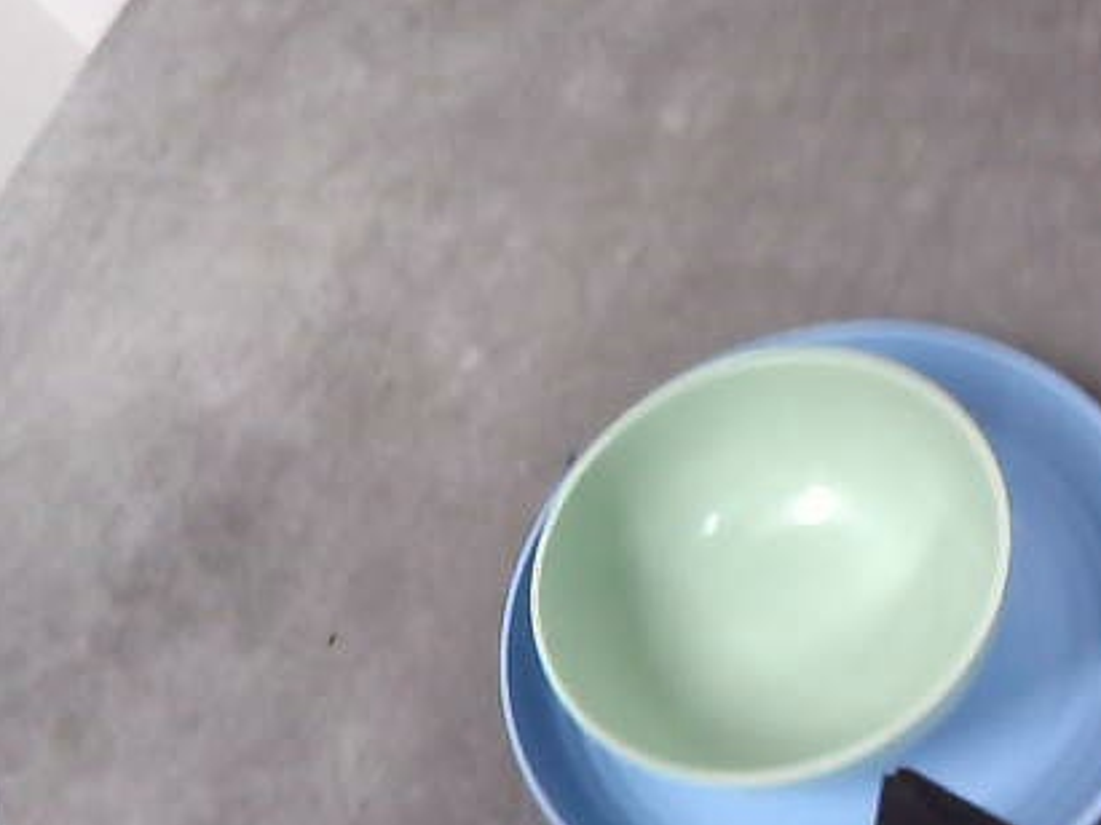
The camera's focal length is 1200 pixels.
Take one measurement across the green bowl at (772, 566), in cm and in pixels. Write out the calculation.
Physical size ≈ 13.5 cm
Edges: (537, 566), (1008, 566)
Size in pixels = 1008 - 537 = 471 px
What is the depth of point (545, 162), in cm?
55.5
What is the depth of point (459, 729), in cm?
43.8
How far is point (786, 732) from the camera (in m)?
0.373
